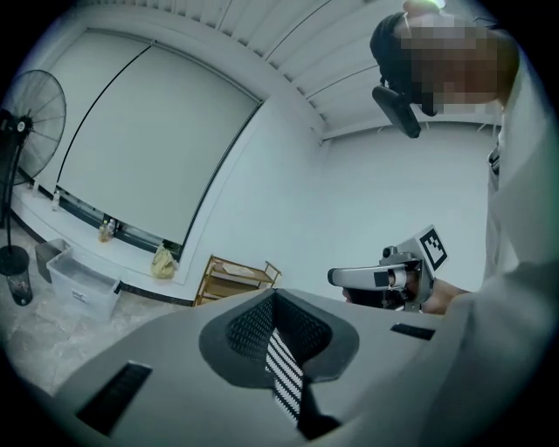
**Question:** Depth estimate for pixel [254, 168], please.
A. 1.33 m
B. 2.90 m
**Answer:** A. 1.33 m

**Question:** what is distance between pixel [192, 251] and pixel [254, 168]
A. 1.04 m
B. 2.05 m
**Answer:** A. 1.04 m

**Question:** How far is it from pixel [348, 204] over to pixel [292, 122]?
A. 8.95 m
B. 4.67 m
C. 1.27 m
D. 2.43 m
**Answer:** C. 1.27 m

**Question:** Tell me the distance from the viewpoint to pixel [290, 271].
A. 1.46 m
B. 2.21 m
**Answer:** A. 1.46 m

